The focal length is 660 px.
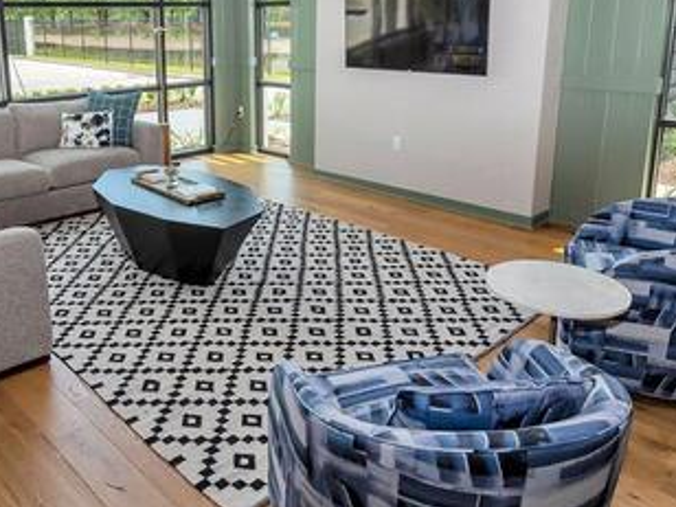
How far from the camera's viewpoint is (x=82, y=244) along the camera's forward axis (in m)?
4.34

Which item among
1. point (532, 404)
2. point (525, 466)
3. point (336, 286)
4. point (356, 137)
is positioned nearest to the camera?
point (525, 466)

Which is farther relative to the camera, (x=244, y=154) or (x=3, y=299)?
(x=244, y=154)

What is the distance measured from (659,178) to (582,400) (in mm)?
3643

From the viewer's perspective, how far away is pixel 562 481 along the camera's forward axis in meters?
1.39

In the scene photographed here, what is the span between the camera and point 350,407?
1803 mm

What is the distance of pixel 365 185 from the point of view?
238 inches

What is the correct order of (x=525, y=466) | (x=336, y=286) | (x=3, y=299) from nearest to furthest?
(x=525, y=466)
(x=3, y=299)
(x=336, y=286)

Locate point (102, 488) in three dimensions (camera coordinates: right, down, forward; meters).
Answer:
(-0.81, 0.80, 2.23)

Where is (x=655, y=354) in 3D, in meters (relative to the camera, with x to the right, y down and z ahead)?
(1.22, 0.38, 2.84)

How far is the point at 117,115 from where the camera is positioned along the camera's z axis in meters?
5.24

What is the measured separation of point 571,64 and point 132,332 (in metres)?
3.56

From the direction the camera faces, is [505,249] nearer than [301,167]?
Yes

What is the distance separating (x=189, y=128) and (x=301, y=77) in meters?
1.53

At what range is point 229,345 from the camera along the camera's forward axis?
3.17 meters

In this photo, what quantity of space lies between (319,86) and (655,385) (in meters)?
4.15

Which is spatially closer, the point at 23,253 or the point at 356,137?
the point at 23,253

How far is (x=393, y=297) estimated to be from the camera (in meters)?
3.78

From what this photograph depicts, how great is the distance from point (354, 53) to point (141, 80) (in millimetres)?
2318

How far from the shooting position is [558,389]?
164 cm

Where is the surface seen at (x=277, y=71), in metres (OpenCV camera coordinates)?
(-0.67, -1.97, 6.94)

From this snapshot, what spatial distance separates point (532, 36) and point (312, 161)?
97.5 inches

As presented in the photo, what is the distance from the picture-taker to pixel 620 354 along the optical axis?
9.43ft
